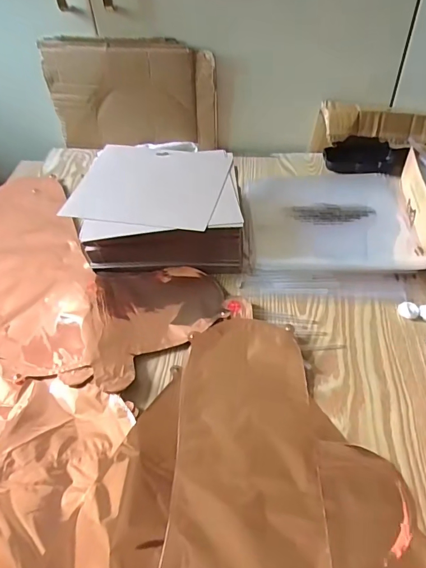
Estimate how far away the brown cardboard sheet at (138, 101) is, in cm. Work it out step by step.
Endpoints: (48, 92), (217, 93)
True size ≈ 28.4 cm
Size in the image = √((217 - 48)² + (93 - 92)²) = 169 px
Focal length ≈ 410 px
Depth = focal length · true size / size in the image = 410 · 28.4 / 169 = 68.9 cm
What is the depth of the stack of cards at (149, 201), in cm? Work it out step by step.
Endpoints: (60, 209), (224, 208)
True size ≈ 22.4 cm
Size in the image = √((224 - 60)² + (209 - 208)²) = 164 px
Depth = focal length · true size / size in the image = 410 · 22.4 / 164 = 56.0 cm
